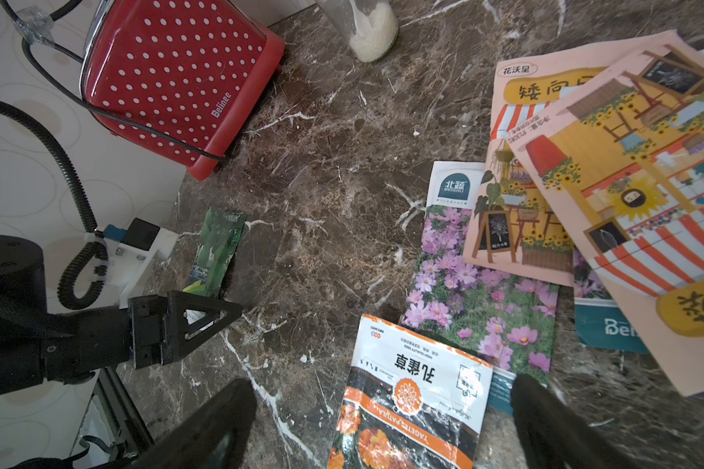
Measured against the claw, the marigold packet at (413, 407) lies right.
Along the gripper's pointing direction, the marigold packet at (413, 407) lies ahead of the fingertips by 7 centimetres.
